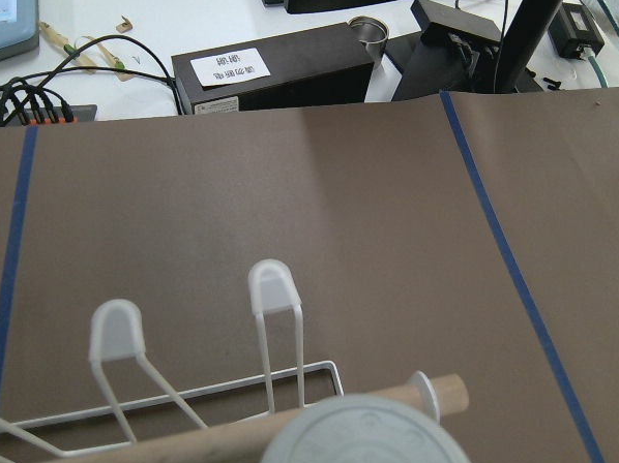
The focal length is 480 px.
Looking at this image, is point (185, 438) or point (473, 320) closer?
point (185, 438)

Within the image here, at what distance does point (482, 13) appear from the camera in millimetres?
740

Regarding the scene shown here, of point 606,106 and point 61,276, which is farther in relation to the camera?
point 606,106

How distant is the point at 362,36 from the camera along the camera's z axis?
2.028 ft

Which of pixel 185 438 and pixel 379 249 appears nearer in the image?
pixel 185 438

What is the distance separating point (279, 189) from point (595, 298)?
28.3cm

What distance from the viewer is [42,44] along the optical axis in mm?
626

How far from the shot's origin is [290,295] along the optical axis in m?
0.206

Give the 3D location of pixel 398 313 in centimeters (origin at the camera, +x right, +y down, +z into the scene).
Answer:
(6.9, 6.4, 37.5)

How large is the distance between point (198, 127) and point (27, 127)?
0.495ft

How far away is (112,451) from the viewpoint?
159mm

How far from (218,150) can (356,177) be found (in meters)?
0.129

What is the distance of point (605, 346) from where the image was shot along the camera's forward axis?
1.238 ft

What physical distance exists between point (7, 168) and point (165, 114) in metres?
0.217

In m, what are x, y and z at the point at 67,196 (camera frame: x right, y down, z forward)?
(-0.201, -0.029, 0.400)

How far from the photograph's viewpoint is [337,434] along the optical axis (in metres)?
0.132

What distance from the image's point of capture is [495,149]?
1.549 ft

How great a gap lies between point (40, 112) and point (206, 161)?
0.232 metres

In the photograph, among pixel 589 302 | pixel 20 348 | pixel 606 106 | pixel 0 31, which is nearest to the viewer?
pixel 20 348

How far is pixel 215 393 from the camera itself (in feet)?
1.087

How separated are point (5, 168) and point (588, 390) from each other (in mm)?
502

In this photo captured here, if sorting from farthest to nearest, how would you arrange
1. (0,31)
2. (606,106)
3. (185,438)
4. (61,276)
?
(0,31)
(606,106)
(61,276)
(185,438)

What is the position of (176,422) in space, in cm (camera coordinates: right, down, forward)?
(-8.8, 12.7, 31.9)
